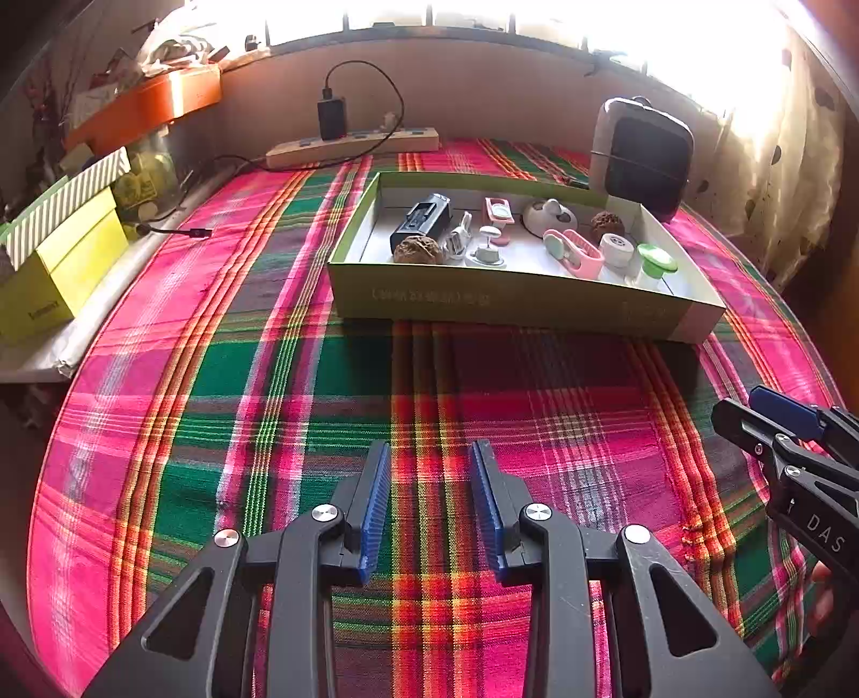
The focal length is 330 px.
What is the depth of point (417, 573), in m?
0.100
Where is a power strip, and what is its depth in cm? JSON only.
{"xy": [302, 151], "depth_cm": 37.7}
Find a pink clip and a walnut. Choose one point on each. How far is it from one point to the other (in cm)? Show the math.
Pink clip: pixel (580, 257), depth ≈ 19.5 cm
Walnut: pixel (419, 248), depth ≈ 17.8 cm
Offset across the image ≈ 10.6 cm
Depth offset = 19.5 - 17.8 = 1.7 cm
Total distance = √(offset across the image² + depth offset²) = √(10.6² + 1.7²) = 10.7 cm
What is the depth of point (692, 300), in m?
0.144
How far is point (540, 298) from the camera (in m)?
0.155
